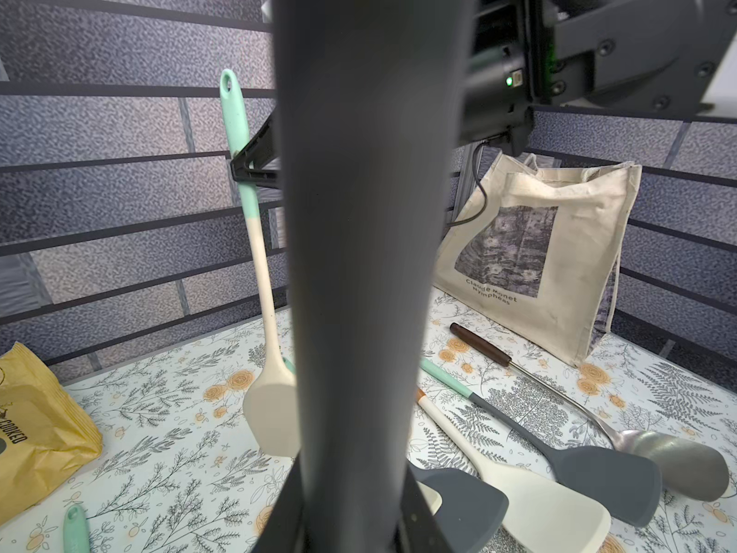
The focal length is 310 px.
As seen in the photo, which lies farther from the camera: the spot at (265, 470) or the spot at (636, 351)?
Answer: the spot at (636, 351)
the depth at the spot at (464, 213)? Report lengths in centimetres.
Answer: 66.3 cm
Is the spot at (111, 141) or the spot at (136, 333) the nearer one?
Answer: the spot at (111, 141)
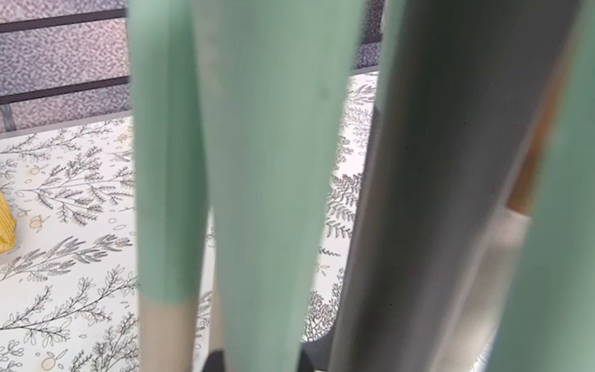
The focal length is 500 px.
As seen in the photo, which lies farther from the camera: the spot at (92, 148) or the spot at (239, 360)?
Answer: the spot at (92, 148)
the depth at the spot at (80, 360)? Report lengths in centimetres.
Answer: 37.3 cm
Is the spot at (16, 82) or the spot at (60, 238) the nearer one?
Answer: the spot at (60, 238)
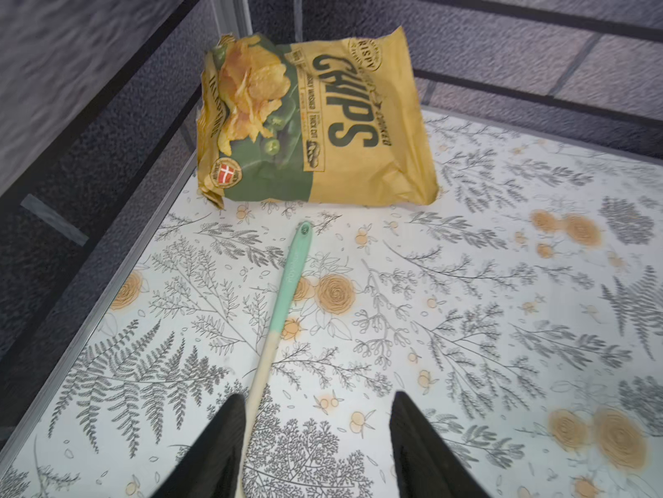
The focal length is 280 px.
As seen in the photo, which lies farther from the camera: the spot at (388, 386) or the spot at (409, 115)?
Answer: the spot at (409, 115)
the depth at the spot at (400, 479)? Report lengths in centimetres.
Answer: 8.9 cm
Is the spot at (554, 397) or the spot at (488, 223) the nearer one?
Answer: the spot at (554, 397)
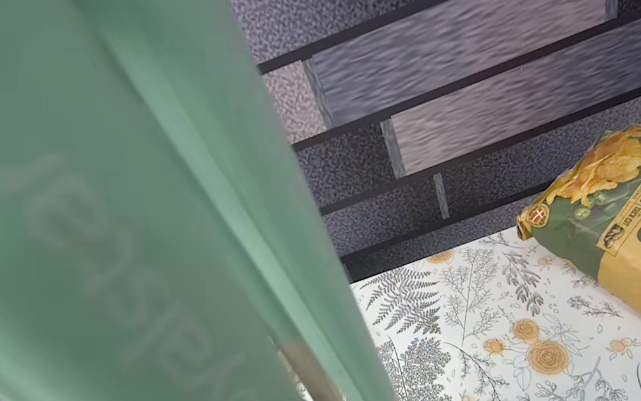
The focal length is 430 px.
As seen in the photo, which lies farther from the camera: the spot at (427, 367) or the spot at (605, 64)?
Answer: the spot at (605, 64)
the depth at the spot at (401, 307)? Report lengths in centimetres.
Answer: 51.8 cm
